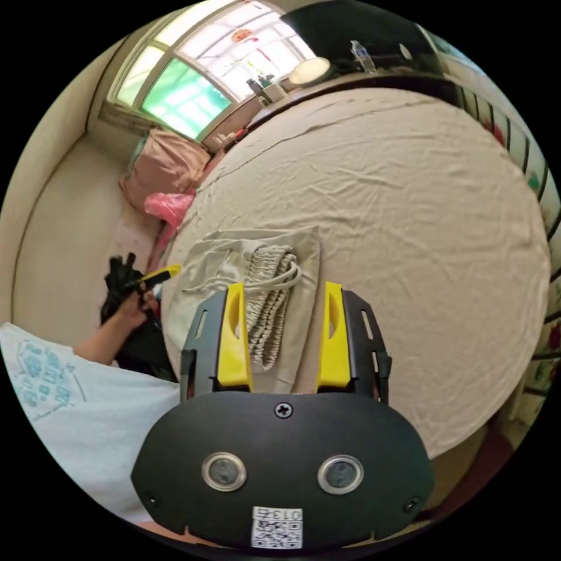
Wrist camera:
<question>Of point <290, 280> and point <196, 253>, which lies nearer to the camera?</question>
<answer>point <290, 280></answer>
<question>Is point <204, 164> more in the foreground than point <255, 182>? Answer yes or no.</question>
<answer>no</answer>
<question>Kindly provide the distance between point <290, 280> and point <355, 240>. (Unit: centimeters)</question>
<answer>around 10.7 centimeters</answer>
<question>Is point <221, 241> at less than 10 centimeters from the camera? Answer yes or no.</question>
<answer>no</answer>
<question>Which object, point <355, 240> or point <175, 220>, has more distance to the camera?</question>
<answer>point <175, 220></answer>
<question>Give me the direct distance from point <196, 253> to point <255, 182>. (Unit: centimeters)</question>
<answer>around 26.5 centimeters</answer>
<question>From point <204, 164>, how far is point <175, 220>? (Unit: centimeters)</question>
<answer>around 100.8 centimeters</answer>
